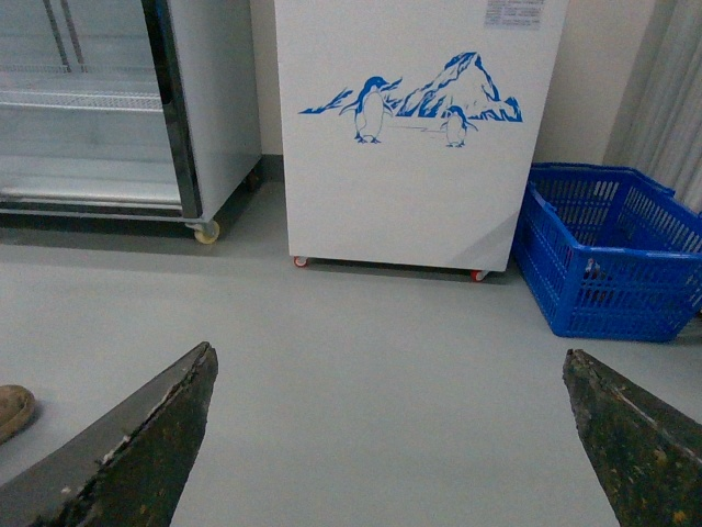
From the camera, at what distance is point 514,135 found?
82.4 cm

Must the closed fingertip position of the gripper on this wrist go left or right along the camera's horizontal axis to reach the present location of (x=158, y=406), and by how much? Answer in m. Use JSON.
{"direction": "left", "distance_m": 0.042}

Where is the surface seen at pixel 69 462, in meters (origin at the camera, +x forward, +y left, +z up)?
(0.064, 0.041, -0.028)

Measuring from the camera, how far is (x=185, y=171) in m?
0.94

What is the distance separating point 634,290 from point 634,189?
0.36 m

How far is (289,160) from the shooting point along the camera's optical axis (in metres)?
0.90

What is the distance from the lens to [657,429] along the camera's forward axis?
0.07m

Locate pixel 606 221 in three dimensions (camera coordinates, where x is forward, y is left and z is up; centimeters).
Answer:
(109.4, -64.3, 12.2)

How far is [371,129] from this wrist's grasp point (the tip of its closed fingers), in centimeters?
79.9

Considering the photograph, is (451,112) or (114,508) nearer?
(114,508)

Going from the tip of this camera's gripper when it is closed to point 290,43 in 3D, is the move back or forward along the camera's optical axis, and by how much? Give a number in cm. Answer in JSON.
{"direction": "forward", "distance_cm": 69.0}

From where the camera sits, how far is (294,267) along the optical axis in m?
1.02

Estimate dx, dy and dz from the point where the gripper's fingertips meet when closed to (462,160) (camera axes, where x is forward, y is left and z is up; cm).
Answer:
(75.7, -21.0, 23.5)

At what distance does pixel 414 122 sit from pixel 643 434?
2.683ft

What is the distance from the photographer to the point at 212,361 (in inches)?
3.83

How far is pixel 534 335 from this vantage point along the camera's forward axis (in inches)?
33.81

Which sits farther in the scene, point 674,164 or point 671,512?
point 674,164

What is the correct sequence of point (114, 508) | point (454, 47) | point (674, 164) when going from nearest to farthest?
point (114, 508)
point (454, 47)
point (674, 164)

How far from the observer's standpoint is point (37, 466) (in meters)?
0.06

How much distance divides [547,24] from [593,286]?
0.46 m

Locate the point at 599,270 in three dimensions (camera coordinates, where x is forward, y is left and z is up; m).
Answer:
(0.788, -0.451, -0.002)

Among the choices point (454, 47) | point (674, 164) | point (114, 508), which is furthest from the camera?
point (674, 164)

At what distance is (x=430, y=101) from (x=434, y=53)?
8.1 cm

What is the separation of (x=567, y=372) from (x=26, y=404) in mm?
832

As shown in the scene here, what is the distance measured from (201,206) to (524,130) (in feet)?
2.28

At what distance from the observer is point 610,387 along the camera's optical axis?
0.08 metres

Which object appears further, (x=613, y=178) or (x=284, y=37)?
(x=613, y=178)
